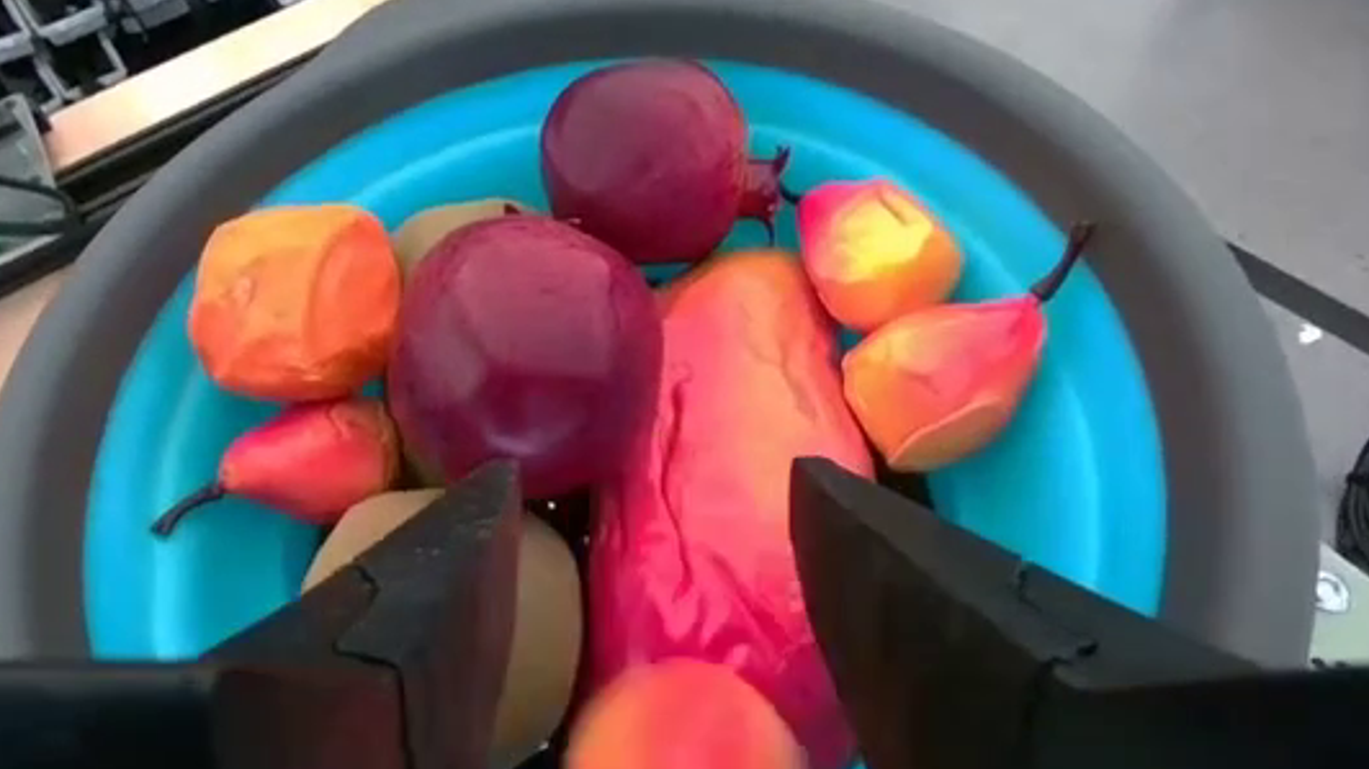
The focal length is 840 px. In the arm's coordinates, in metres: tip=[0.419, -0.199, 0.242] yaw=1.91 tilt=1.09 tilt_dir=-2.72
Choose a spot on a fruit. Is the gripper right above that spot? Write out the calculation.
Fruit: at (292, 322)
Going straight down, the gripper lands at: (672, 597)
Gap right in the image ≈ -0.063 m
Gap up in the image ≈ 0.047 m
Image right, in the arm's axes = (cos(yaw), sin(yaw)) = (cos(1.91), sin(1.91)) = (-0.333, 0.943)
Image up, in the arm's axes = (-sin(yaw), cos(yaw)) = (-0.943, -0.333)
Move = gap right × image right + gap up × image up = -0.063 × (-0.333, 0.943) + 0.047 × (-0.943, -0.333) = (-0.023, -0.075) m
New position = tip + move = (0.419, -0.199) + (-0.023, -0.075) = (0.396, -0.274) m
Length of the move = √((-0.023)² + (-0.075)²) = 0.078 m
Lined up (within 0.02 m)? 0.078 ≥ 0.02, so no
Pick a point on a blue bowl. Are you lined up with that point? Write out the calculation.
Blue bowl: at (1058, 489)
Going straight down, the gripper lands at: (672, 597)
Gap right in the image ≈ 0.064 m
Gap up in the image ≈ 0.014 m
Image right, in the arm's axes = (cos(yaw), sin(yaw)) = (cos(1.91), sin(1.91)) = (-0.333, 0.943)
Image up, in the arm's axes = (-sin(yaw), cos(yaw)) = (-0.943, -0.333)
Move = gap right × image right + gap up × image up = 0.064 × (-0.333, 0.943) + 0.014 × (-0.943, -0.333) = (-0.035, 0.056) m
New position = tip + move = (0.419, -0.199) + (-0.035, 0.056) = (0.384, -0.143) m
Length of the move = √((-0.035)² + 0.056²) = 0.066 m
Lined up (within 0.02 m)? 0.066 ≥ 0.02, so no
